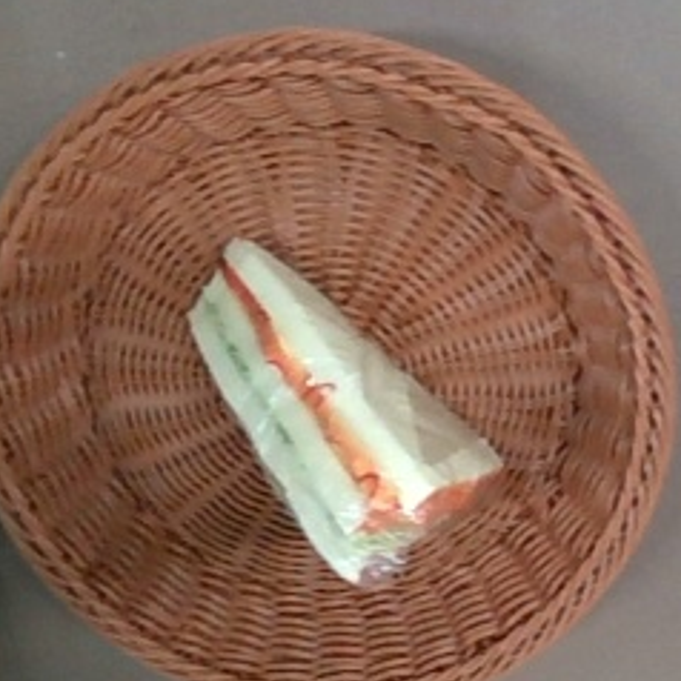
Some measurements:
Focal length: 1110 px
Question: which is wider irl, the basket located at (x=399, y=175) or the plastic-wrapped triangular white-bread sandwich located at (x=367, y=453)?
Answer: The basket

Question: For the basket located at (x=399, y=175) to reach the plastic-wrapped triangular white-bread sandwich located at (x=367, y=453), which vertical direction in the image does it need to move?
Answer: Down

